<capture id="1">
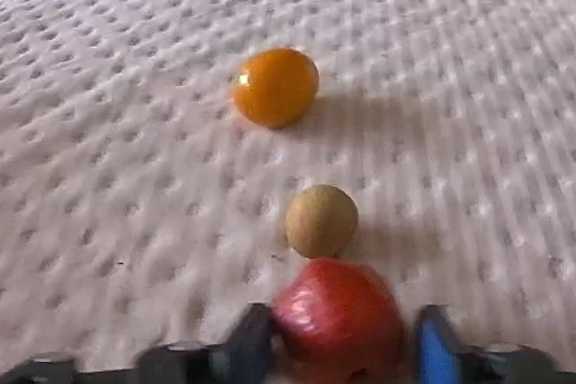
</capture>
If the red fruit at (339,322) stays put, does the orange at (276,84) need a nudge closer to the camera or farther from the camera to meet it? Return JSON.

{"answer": "closer"}

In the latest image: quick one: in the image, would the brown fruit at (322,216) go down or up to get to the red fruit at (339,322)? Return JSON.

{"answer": "down"}

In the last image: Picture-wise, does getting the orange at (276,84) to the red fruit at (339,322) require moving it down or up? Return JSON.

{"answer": "down"}

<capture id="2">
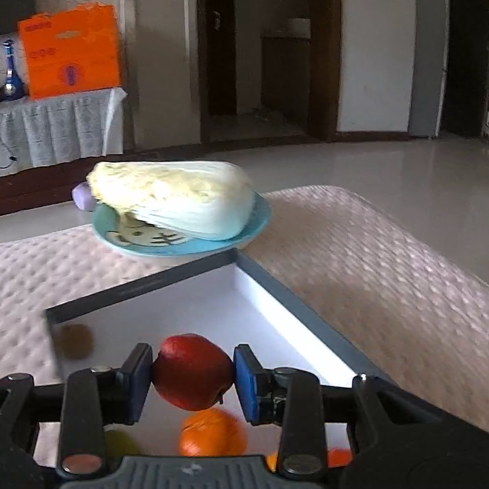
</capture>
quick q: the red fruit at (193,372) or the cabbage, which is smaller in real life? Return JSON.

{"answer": "red fruit"}

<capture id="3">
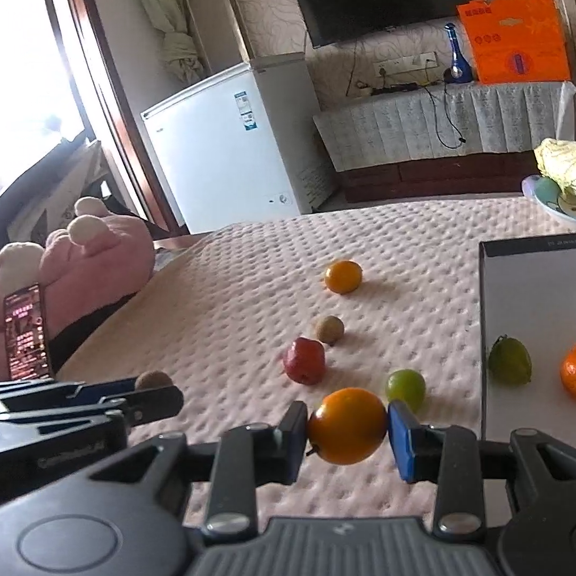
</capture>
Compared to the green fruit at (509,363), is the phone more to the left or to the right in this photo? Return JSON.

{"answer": "left"}

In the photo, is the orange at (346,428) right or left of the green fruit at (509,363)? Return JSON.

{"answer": "left"}

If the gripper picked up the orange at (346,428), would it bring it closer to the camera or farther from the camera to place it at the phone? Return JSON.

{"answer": "farther"}

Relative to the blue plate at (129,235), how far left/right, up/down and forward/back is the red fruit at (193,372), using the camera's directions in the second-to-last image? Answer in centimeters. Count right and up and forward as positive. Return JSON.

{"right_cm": 7.6, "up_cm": -7.7, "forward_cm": -29.6}

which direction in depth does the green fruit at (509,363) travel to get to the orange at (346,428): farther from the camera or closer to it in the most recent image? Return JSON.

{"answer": "closer"}

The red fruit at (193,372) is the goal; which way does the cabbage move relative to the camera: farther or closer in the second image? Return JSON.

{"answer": "closer"}

